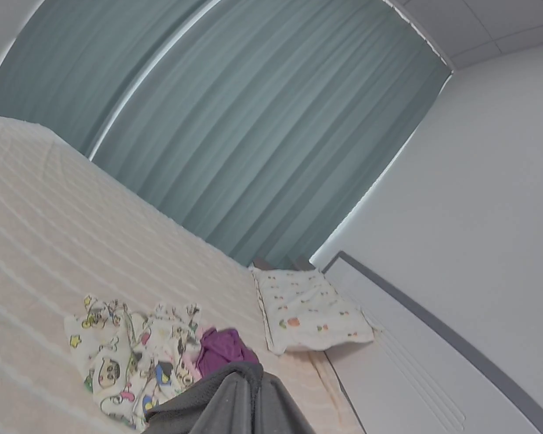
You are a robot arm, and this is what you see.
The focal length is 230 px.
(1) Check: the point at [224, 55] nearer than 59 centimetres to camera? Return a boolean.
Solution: false
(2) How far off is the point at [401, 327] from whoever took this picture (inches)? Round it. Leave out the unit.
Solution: 28
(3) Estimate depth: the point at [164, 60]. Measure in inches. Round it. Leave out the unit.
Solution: 54
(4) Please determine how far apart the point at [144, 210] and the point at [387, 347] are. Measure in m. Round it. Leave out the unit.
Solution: 1.21
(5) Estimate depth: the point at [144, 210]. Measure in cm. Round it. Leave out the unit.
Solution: 102
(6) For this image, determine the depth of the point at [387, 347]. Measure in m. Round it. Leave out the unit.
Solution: 0.69
